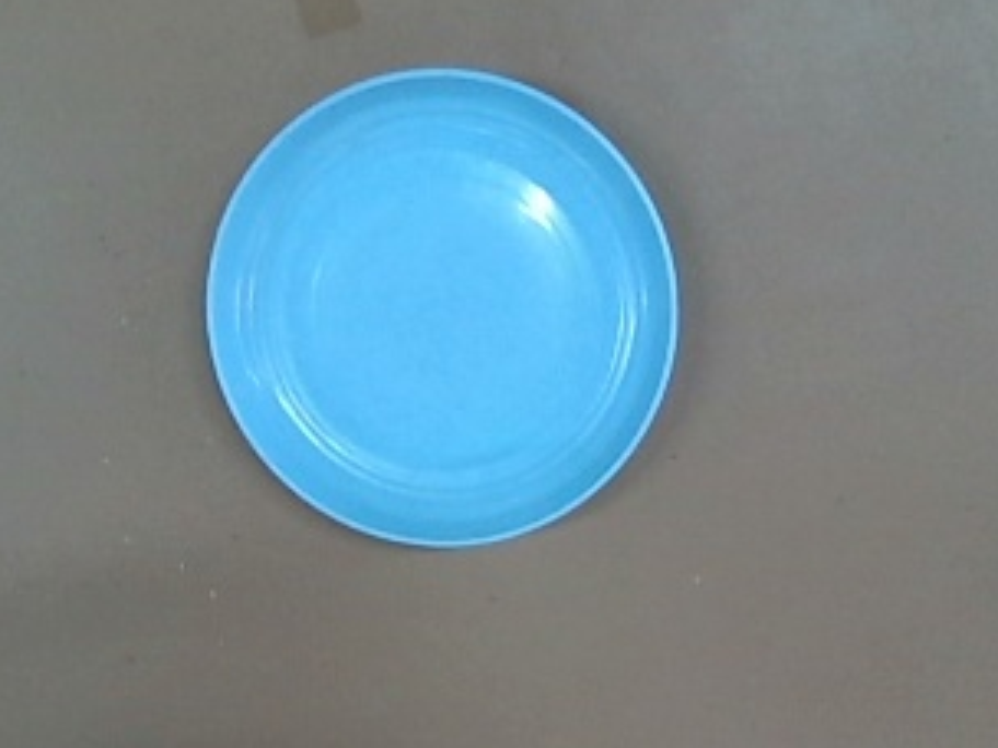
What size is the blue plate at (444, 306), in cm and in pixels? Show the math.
Actual size ≈ 19.8 cm
Edge pixels: (441, 70), (441, 546)
Size in pixels = 546 - 70 = 476 px
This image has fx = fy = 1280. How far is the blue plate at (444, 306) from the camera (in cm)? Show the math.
Distance from the camera = focal length × actual size / size in pixels = 1280 × 19.8 / 476 = 53.2 cm
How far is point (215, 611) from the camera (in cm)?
58.6
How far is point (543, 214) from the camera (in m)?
0.54
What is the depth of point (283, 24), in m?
0.53
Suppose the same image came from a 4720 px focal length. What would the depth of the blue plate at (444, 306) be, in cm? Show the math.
Distance from the camera = focal length × actual size / size in pixels = 4720 × 19.8 / 476 = 196.3 cm
